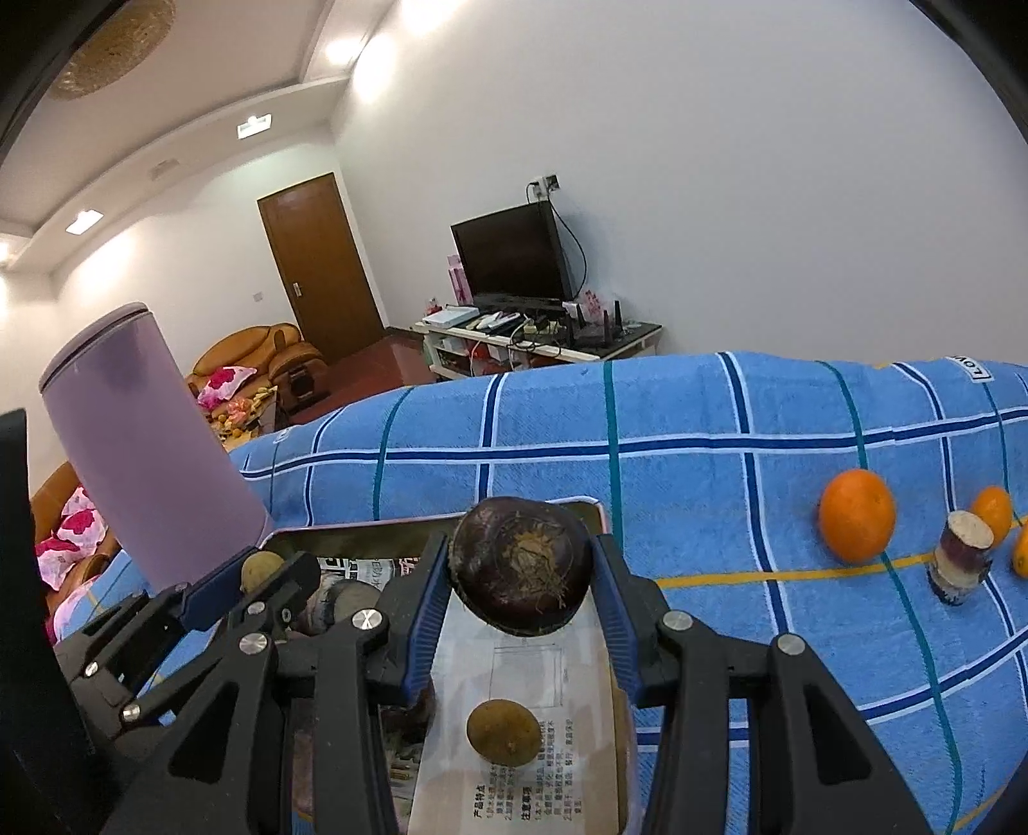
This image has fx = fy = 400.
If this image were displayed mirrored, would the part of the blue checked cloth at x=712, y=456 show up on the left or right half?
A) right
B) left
B) left
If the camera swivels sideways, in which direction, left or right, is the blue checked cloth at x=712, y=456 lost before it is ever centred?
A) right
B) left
B) left
